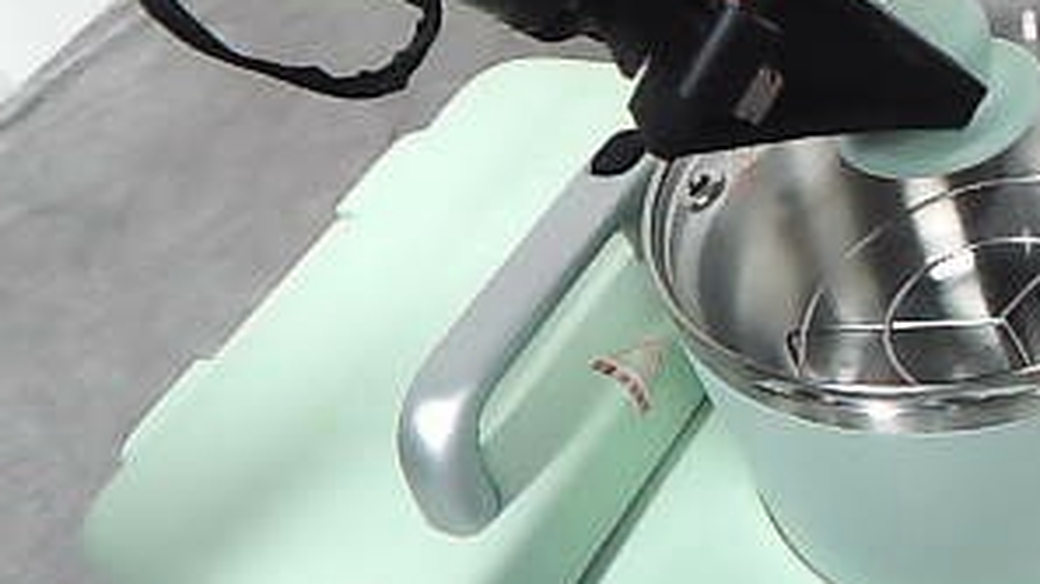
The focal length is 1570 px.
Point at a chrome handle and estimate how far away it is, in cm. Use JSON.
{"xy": [439, 431], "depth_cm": 43.5}
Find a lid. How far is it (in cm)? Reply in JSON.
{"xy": [866, 281], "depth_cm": 39.8}
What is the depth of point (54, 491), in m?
0.690
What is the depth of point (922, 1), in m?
0.375
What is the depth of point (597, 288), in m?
0.479
